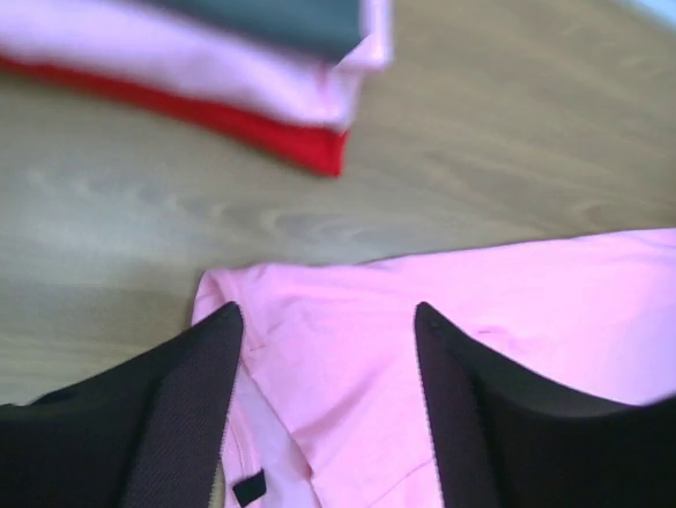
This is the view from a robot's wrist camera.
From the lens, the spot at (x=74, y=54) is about 0.204 m away.
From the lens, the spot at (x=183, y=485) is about 0.093 m away.
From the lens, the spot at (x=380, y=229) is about 0.335 m away.
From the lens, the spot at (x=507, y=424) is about 0.060 m away.
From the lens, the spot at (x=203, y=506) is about 0.107 m away.
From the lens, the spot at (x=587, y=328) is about 0.419 m away.
